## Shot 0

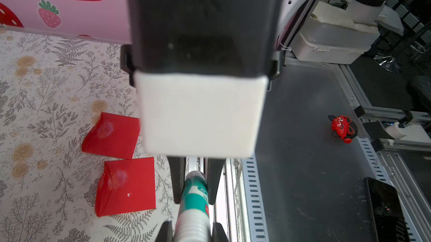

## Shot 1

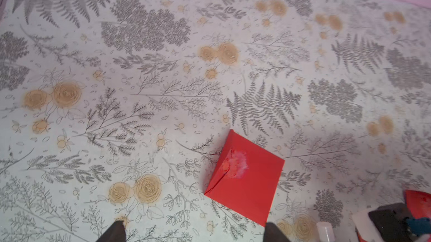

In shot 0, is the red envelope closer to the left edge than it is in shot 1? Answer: yes
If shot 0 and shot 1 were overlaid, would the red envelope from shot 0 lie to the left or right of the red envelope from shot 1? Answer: left
